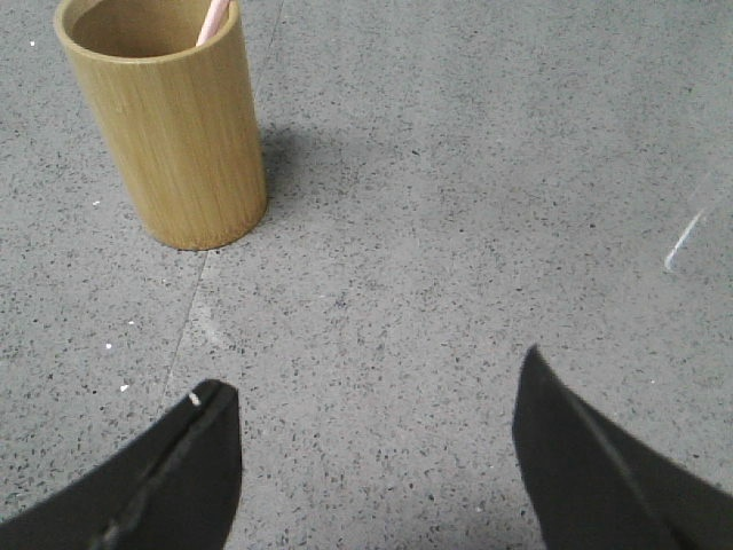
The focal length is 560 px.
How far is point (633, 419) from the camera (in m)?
0.284
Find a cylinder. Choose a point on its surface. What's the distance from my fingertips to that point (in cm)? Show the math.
Where the fingertips would meet: at (377, 416), depth ≈ 11.7 cm
Cylinder: at (167, 120), depth ≈ 26.3 cm
Forward = object depth - fingertip depth = 26.3 - 11.7 = 14.6 cm
Right of the fingertips ≈ -9.3 cm
Down from the fingertips ≈ -9.7 cm
Total distance = √(forward² + right² + down²) = √(14.6² + (-9.3)² + (-9.7)²) = 19.8 cm
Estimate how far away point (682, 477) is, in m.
0.075
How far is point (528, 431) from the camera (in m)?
0.106
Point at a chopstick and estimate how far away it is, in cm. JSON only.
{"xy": [214, 18], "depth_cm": 26.9}
